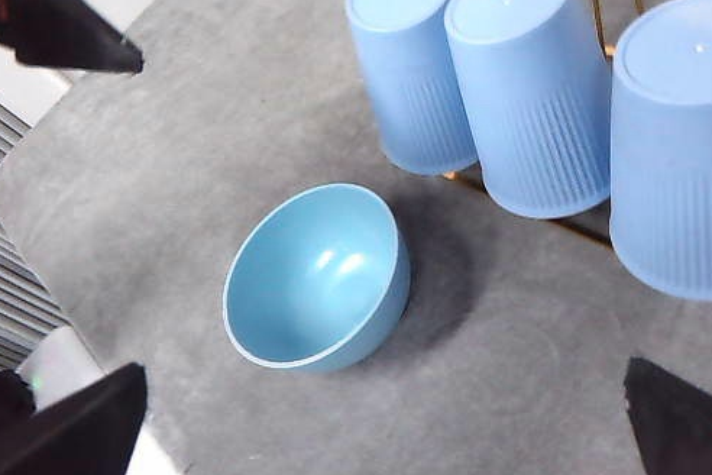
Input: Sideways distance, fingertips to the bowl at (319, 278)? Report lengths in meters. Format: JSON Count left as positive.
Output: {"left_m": 0.044}
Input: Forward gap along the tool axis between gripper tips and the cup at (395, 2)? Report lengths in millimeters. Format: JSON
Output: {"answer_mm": 237}
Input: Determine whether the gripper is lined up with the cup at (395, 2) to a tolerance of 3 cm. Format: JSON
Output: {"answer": false}
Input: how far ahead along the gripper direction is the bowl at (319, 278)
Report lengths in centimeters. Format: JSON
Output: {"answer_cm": 28.2}
